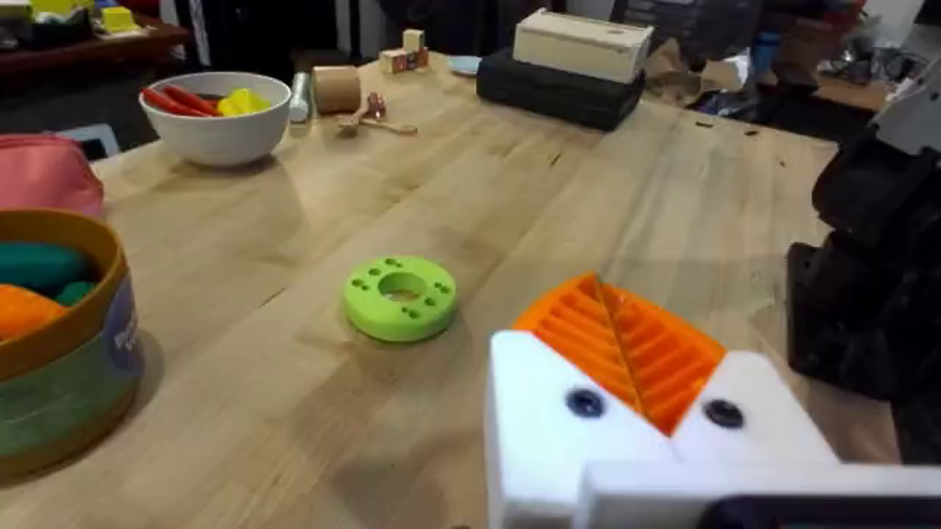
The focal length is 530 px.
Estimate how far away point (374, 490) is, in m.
0.30
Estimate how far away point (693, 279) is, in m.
0.50
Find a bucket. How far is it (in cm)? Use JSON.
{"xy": [74, 362], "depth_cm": 27.0}
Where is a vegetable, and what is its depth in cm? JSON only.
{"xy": [178, 94], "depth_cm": 59.4}
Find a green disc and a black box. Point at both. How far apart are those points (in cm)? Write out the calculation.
Green disc: at (400, 288), depth ≈ 44.0 cm
Black box: at (582, 100), depth ≈ 77.5 cm
Offset in the image plane ≈ 34.3 cm
Depth offset = 77.5 - 44.0 = 33.5 cm
Straight-line distance = √(offset in the image plane² + depth offset²) = √(34.3² + 33.5²) = 47.9 cm
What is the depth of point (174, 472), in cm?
30.1
